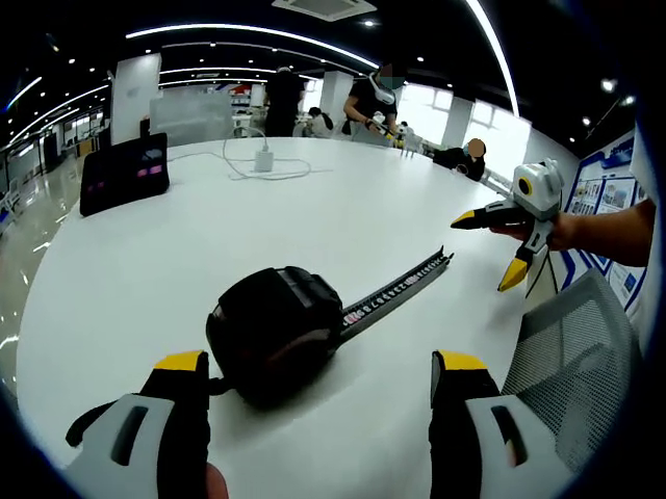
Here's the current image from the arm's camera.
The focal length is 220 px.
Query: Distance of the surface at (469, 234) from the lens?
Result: 450 millimeters.
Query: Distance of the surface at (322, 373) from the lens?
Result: 158 millimeters.
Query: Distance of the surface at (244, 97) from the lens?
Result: 4726 millimeters.
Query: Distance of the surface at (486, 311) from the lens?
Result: 242 millimeters.
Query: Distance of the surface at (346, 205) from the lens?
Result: 428 millimeters.
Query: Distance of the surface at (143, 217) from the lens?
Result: 280 millimeters.
